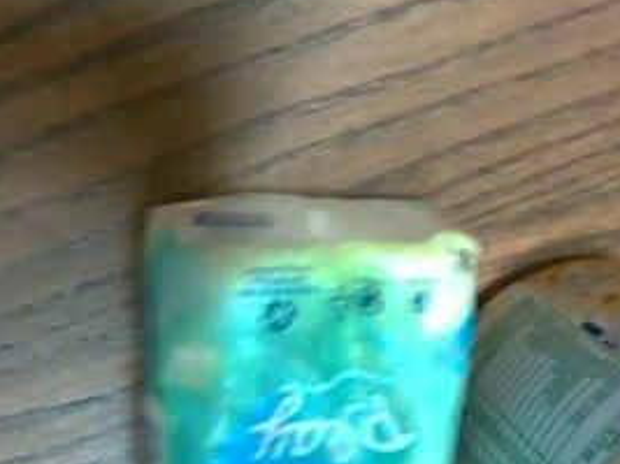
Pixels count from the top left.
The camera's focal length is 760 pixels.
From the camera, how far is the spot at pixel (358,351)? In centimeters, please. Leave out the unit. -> 11.3
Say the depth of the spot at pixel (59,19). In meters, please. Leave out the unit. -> 0.116
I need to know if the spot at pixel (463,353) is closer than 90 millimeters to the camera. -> no
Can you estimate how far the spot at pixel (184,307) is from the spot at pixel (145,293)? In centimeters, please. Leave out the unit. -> 2.4
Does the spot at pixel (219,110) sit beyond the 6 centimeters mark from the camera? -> yes
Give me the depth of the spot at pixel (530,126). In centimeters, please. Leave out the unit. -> 14.5
